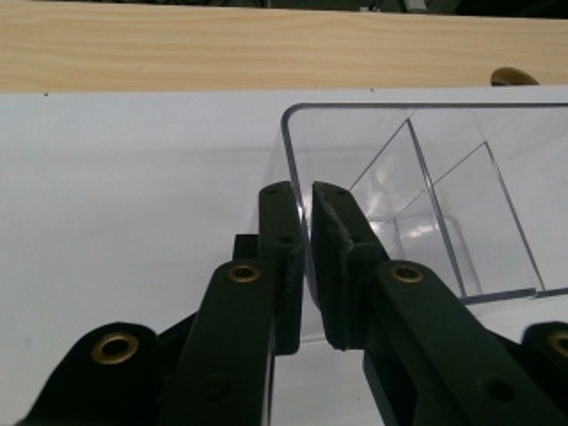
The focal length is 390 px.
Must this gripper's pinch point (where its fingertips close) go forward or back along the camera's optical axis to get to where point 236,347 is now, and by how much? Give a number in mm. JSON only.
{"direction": "back", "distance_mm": 55}

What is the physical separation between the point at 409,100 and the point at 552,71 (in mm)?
172

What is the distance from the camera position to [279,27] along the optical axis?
0.972 ft

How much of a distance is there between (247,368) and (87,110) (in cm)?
20.6

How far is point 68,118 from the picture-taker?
0.683 ft

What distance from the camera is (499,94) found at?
28.2cm

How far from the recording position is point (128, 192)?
0.197 m

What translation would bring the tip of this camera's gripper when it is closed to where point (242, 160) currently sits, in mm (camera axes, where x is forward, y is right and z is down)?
(107, -31, -32)

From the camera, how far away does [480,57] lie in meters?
0.327

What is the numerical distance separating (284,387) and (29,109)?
0.197m

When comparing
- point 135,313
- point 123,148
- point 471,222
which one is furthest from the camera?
point 471,222

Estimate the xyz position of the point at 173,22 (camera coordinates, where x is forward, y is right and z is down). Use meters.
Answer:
(0.278, -0.081, -0.139)

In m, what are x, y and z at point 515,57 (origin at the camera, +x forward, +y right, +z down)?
(0.336, 0.201, -0.135)

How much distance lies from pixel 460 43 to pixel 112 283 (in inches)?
12.90

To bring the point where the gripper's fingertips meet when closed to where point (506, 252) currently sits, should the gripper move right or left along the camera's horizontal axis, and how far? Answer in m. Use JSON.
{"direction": "right", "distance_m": 0.123}

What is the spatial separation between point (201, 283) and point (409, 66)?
0.777ft

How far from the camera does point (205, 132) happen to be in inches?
8.73

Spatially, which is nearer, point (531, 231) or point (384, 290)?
point (384, 290)

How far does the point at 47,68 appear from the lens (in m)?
0.242

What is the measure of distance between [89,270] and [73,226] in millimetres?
24

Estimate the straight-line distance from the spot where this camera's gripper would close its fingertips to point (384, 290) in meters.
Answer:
0.044

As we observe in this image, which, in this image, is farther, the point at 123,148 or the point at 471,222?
the point at 471,222

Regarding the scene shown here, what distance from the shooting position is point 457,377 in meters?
0.052

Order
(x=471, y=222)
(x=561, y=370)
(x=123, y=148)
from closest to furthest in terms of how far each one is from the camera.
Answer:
(x=561, y=370)
(x=123, y=148)
(x=471, y=222)

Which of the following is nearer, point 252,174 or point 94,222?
point 94,222

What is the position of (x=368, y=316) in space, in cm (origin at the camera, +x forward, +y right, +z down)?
(8.1, 1.8, 2.2)

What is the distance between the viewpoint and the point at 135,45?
263mm
